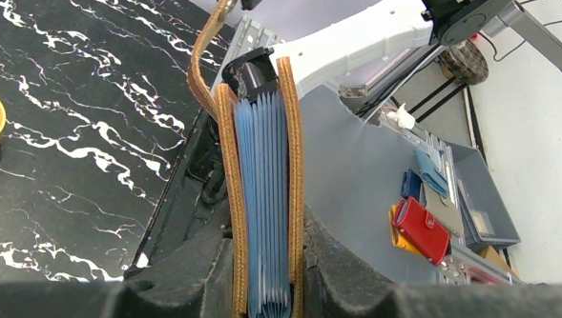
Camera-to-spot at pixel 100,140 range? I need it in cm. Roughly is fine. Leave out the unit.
50
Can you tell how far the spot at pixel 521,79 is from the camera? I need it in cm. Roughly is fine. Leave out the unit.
300
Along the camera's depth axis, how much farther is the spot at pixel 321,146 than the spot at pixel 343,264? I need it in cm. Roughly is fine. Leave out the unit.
65
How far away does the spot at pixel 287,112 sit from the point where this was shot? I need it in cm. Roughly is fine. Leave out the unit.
10
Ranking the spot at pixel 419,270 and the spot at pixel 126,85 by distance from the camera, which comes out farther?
spot at pixel 419,270
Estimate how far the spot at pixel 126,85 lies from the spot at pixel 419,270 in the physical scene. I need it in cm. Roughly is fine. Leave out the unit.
56
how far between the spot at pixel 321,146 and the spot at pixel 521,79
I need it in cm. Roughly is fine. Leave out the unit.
288
